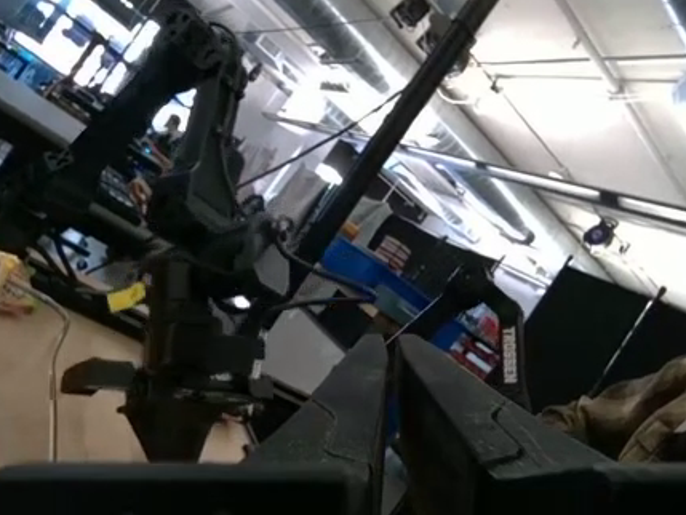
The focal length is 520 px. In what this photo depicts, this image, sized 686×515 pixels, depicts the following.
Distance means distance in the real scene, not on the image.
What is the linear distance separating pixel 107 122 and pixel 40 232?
18.3 centimetres

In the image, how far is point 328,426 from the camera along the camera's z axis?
65 mm

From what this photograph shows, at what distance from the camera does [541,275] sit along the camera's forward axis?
196.00 inches

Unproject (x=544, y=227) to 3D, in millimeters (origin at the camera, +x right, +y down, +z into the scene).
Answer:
(1937, -283, 4983)

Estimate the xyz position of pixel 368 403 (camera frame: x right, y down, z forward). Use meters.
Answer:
(0.004, 0.020, 0.072)

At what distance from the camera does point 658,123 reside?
3.445 meters

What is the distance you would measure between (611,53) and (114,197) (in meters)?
3.227

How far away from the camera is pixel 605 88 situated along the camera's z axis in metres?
3.489

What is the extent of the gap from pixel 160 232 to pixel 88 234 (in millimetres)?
650

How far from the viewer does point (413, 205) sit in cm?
521.3

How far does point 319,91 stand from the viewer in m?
4.974

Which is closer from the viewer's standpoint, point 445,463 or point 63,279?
point 445,463

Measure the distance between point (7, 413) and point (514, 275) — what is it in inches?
195.79

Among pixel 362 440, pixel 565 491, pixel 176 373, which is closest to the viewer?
pixel 565 491

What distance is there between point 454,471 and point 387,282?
265.0 cm

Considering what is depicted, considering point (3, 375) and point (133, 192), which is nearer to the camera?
point (3, 375)

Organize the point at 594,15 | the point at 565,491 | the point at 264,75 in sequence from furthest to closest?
the point at 264,75
the point at 594,15
the point at 565,491

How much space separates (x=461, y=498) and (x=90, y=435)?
486 millimetres

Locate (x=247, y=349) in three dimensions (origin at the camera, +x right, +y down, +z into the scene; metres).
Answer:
(-0.083, 0.080, 0.446)

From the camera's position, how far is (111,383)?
38.5cm

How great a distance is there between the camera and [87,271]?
2.833 feet

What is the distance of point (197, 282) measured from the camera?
0.457 meters

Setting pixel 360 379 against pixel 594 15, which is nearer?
pixel 360 379
